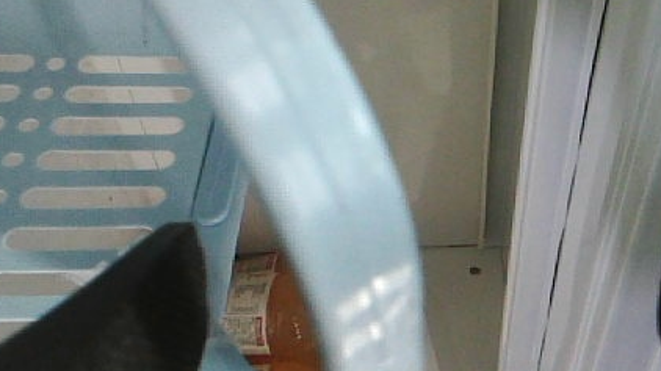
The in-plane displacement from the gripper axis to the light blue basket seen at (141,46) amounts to 0.121m left and 0.037m down.
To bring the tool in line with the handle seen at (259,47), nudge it left.
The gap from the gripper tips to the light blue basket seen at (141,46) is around 0.250m.
